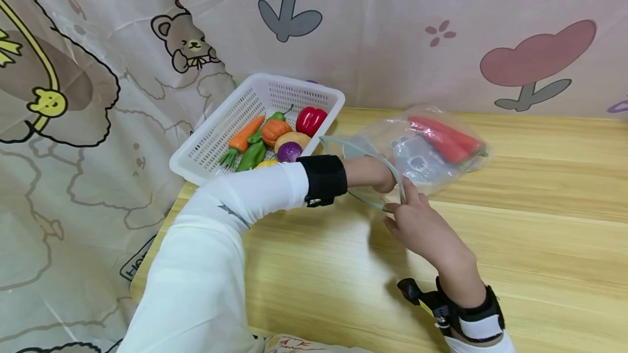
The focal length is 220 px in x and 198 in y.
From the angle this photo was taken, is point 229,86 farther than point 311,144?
Yes

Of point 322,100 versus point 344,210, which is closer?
point 344,210

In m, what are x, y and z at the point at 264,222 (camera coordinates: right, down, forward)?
(-0.100, 0.108, 0.481)

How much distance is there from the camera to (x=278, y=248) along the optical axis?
0.452 m

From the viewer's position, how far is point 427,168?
50.0 centimetres

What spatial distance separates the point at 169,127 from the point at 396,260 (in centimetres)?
56.7

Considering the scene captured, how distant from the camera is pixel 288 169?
0.898 feet

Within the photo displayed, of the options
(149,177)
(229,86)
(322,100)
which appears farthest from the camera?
(229,86)

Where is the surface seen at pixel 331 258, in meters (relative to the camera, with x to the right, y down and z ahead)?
(0.041, 0.176, 0.437)

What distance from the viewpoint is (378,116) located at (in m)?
0.591

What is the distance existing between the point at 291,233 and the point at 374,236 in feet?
0.549

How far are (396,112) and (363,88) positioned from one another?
0.120 meters

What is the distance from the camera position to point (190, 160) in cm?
49.2

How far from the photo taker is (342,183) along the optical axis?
28.9cm

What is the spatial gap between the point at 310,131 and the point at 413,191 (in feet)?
0.919

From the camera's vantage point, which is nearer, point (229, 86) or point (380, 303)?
point (380, 303)

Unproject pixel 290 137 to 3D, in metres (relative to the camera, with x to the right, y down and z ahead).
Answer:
(-0.045, -0.100, 0.508)

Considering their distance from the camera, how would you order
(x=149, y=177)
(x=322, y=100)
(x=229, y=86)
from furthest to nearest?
1. (x=229, y=86)
2. (x=322, y=100)
3. (x=149, y=177)

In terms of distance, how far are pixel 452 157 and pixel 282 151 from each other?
352 mm

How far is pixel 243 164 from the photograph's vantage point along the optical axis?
1.698 ft

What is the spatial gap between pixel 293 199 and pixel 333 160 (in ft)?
0.261

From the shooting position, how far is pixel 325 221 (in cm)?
47.0

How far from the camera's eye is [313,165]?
0.924ft
